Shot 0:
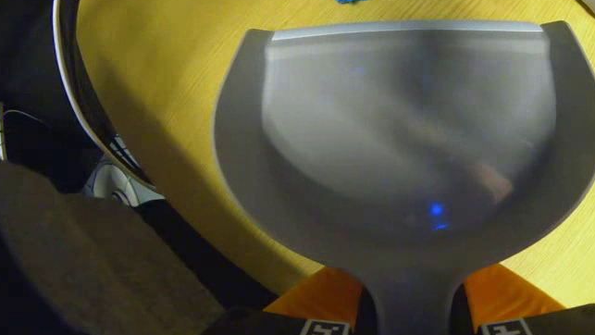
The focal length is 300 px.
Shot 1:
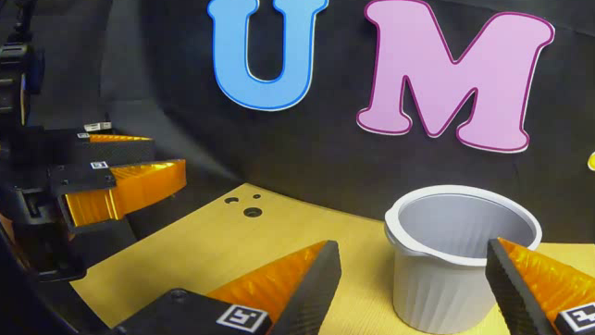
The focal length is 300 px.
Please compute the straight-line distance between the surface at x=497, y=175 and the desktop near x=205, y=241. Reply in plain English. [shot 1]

Approximately 0.69m.

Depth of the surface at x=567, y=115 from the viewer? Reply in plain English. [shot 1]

0.36m.

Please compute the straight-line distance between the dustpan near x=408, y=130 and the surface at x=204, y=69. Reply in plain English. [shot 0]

Around 0.18m, point to point.

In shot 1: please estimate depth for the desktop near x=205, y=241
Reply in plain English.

The camera is 0.70m from the desktop near x=205, y=241.

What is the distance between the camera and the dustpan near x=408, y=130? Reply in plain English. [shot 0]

Depth: 0.16m.

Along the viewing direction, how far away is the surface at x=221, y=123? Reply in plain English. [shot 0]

0.16m from the camera.

